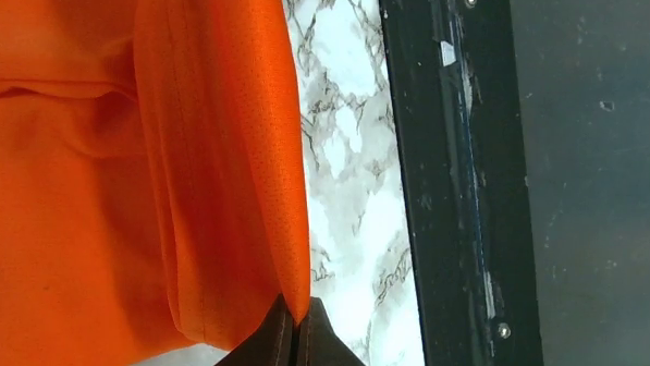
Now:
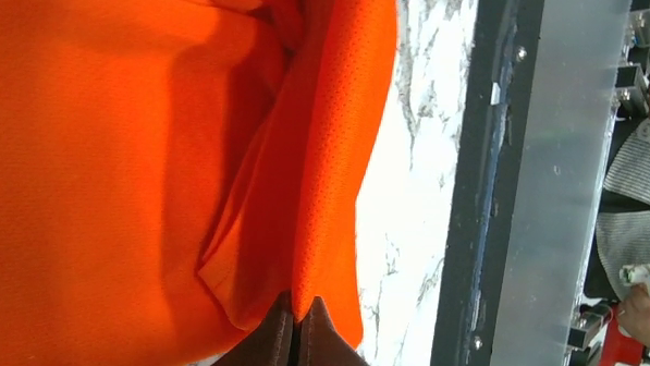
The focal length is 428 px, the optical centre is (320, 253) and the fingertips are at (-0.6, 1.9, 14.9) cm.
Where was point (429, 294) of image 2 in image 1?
[395, 290]
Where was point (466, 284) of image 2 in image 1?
[466, 268]
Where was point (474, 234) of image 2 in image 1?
[461, 212]
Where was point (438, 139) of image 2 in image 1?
[355, 128]
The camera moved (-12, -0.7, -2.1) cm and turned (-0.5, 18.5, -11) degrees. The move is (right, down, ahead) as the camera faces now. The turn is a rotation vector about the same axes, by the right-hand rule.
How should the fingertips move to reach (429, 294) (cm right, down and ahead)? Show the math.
Match in image 1: (395, 290)
Lens distortion: small
Corrected for the turn = (395, 290) rotated by (0.5, -18.5, 11) degrees = (248, 286)
Shift in x = 248 - 429 = -181 px
Pixels from centre = 248 - 320 = -72 px
Depth = (focal length * move right - pixels from centre * move ahead) / shift = (428 * (-12) - (-72) * (-2.1)) / (-181) = (-5136 - 151.2) / (-181) = -5287.2 / (-181) = 29.2 cm
Right of the camera = (x - centre x) * depth / focal length = (429 - 320) * 29.2 / 428 = 7.4 cm
Down from the camera = (y - centre y) * depth / focal length = (294 - 253) * 29.2 / 428 = 2.8 cm
Offset = (right, down, depth) - fingertips = (7.4, 2.8, 29.2) - (-0.6, 1.9, 14.9) = (8.0, 0.9, 14.3) cm
Is that point where the fingertips would close? no
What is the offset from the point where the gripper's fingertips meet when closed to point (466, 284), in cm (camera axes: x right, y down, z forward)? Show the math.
Match in image 1: (466, 268)
Lens distortion: small
Corrected for the turn = (466, 268) rotated by (0.5, -18.5, 11) degrees = (318, 277)
Shift in x = 318 - 466 = -148 px
Pixels from centre = 318 - 320 = -2 px
Depth = (focal length * move right - pixels from centre * move ahead) / shift = (428 * (-12) - (-2) * (-2.1)) / (-148) = (-5136 - 4.2) / (-148) = -5140.2 / (-148) = 34.7 cm
Right of the camera = (x - centre x) * depth / focal length = (466 - 320) * 34.7 / 428 = 11.8 cm
Down from the camera = (y - centre y) * depth / focal length = (284 - 253) * 34.7 / 428 = 2.5 cm
Offset = (right, down, depth) - fingertips = (11.8, 2.5, 34.7) - (-0.6, 1.9, 14.9) = (12.4, 0.6, 19.8) cm
Is that point where the fingertips would close? no
